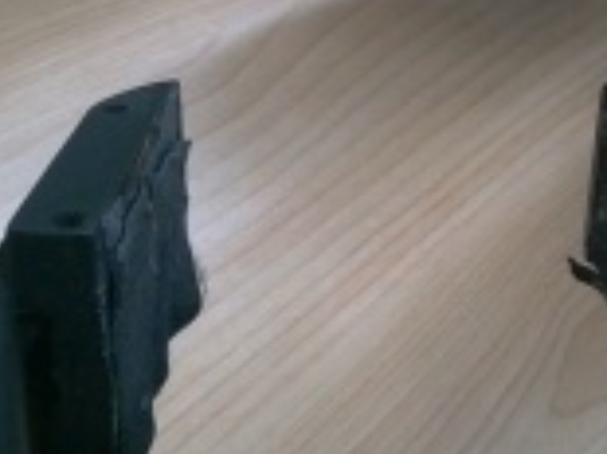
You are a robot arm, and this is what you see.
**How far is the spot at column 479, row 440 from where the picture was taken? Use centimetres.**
20.9

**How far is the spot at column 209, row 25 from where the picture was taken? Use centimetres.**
22.4

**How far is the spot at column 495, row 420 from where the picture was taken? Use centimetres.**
21.2

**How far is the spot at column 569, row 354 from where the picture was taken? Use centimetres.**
22.8

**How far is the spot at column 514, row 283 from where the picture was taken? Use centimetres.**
22.9

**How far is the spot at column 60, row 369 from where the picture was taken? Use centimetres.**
7.6

